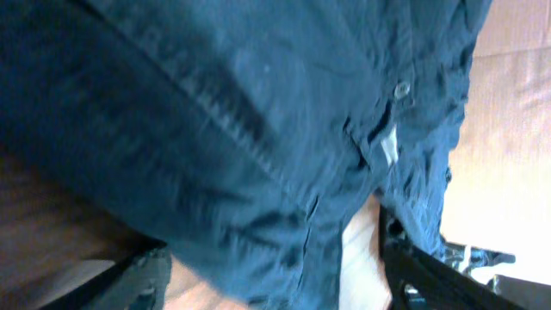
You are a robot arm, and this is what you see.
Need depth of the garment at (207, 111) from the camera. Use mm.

~102 millimetres

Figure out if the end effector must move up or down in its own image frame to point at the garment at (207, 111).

Up

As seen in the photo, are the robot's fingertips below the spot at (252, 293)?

No

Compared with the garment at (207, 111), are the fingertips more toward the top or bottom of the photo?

Bottom

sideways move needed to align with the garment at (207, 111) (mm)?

Left: 24 millimetres

